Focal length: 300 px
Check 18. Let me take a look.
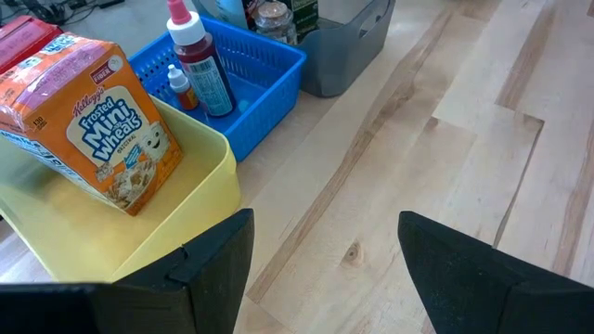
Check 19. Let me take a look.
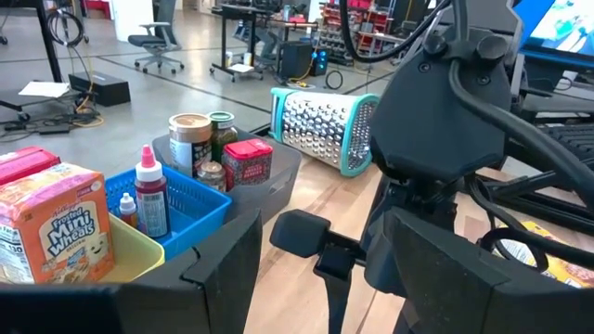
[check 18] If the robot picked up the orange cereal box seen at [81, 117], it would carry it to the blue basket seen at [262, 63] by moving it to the right in the frame.
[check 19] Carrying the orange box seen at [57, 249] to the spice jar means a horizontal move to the right in the frame.
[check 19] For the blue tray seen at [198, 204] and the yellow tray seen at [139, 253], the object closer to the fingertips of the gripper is the yellow tray.
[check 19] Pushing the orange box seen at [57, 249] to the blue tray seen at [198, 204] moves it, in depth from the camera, farther
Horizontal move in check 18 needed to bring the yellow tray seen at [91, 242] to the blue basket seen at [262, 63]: right.
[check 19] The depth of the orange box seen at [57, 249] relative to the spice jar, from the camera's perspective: closer.
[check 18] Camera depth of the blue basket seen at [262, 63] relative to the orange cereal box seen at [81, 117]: farther.
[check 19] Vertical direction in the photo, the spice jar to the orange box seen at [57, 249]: down.
